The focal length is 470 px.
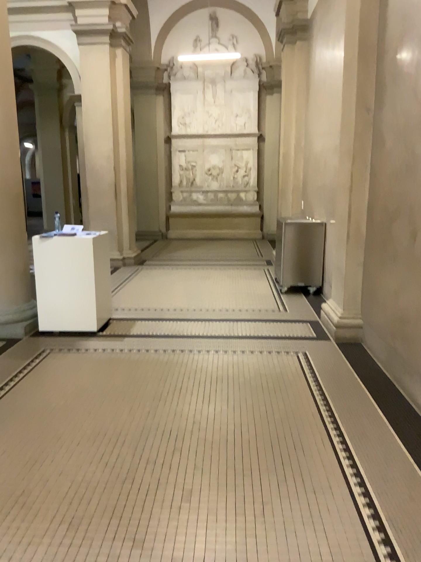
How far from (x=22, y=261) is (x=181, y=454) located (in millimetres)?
3100

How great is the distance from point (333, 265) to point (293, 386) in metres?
1.66

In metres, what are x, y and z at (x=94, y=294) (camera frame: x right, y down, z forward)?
(-1.17, 0.20, 4.74)

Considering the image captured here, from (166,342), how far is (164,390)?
1.16 meters

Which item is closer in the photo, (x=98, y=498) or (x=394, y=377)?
(x=98, y=498)

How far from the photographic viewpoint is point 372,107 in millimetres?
4160

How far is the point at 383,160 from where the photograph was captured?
3885 mm

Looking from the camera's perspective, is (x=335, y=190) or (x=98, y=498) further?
(x=335, y=190)

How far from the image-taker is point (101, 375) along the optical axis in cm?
373

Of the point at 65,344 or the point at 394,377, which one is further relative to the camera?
the point at 65,344

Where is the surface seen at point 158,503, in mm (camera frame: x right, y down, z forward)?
(-247, 1086, 2236)

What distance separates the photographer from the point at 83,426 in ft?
9.64

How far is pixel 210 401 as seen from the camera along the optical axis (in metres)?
3.29

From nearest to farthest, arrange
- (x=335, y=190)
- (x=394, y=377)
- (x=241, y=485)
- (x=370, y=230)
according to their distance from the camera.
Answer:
(x=241, y=485)
(x=394, y=377)
(x=370, y=230)
(x=335, y=190)

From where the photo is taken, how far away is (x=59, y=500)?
7.36 ft

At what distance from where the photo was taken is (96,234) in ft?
15.6

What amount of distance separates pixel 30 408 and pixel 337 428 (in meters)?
2.03

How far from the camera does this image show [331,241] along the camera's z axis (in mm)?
4770

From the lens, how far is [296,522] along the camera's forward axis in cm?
210

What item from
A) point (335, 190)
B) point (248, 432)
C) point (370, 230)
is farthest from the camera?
point (335, 190)

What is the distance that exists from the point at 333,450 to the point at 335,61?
157 inches

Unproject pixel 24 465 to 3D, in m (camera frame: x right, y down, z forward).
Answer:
(-1.00, 1.03, 2.53)

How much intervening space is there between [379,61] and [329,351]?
2.58m
